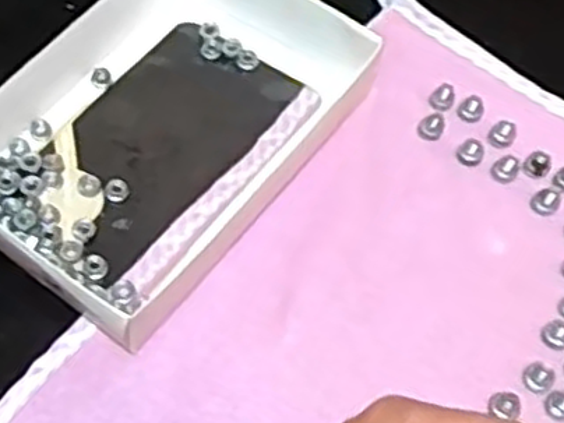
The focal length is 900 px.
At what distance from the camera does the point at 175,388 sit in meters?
0.41

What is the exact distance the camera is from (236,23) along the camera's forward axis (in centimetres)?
52.4

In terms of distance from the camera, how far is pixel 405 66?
1.724 ft

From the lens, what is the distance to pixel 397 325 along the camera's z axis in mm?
443

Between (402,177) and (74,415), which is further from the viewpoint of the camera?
(402,177)

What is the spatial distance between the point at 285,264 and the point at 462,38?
179mm

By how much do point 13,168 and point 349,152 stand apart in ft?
0.58

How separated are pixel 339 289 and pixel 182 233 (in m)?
0.08

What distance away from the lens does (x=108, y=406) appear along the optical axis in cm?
40.5

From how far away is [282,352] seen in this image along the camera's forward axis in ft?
1.40

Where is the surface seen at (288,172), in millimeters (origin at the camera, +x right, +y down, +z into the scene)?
(2, -21, 485)

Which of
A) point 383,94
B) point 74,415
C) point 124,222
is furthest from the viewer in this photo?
point 383,94

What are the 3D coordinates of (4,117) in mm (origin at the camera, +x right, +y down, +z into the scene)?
(-145, -50, 459)

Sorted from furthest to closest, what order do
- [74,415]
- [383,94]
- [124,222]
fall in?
[383,94], [124,222], [74,415]

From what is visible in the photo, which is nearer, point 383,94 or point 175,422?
point 175,422

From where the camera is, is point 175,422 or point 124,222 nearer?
point 175,422

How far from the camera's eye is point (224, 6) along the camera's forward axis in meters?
0.52

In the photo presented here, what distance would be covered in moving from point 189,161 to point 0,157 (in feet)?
0.33

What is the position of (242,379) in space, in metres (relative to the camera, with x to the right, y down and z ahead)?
(-0.019, 0.077, 0.420)

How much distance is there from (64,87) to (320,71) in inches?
5.60

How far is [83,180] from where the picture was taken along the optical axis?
1.526 feet

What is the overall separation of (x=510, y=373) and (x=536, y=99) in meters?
0.16

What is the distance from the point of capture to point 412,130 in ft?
1.65
